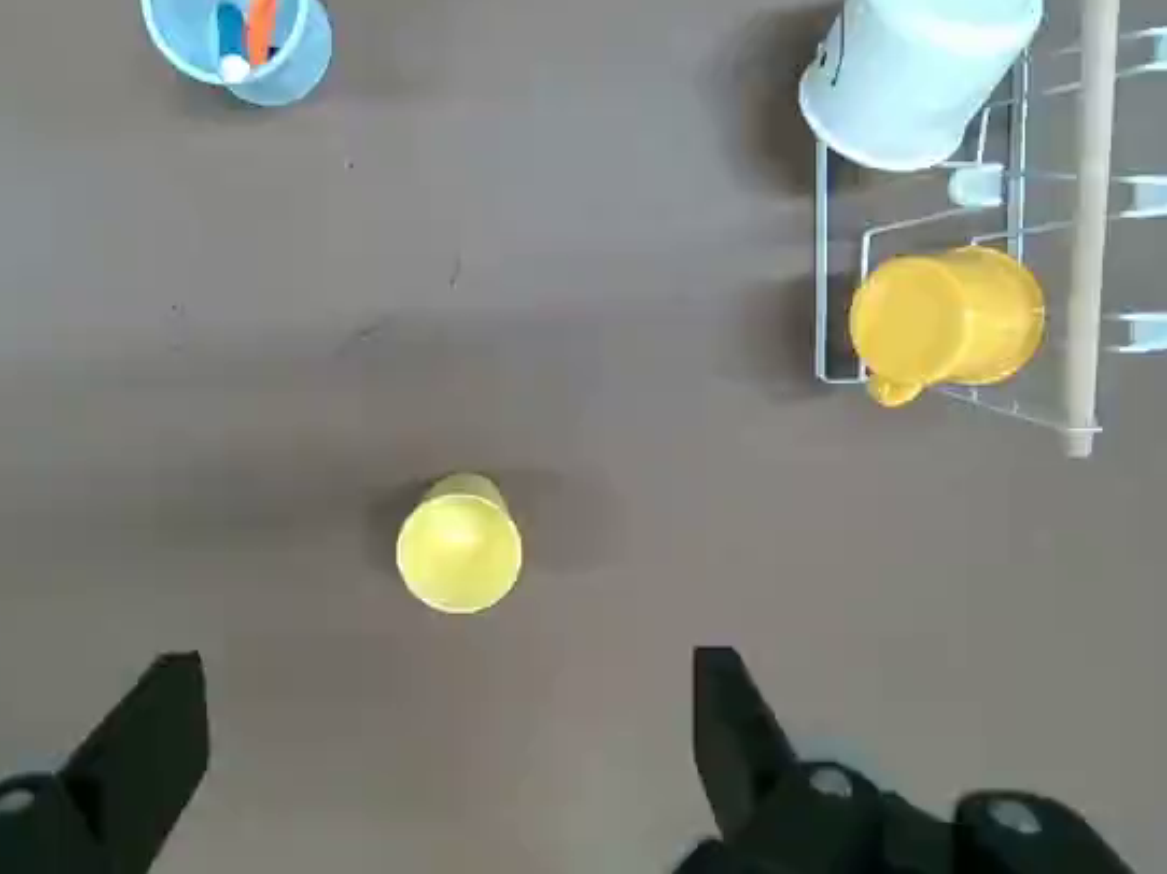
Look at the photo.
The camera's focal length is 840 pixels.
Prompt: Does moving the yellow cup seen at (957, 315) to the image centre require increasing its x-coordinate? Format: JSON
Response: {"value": "no"}

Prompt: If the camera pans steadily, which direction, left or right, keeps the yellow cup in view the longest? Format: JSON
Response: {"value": "right"}

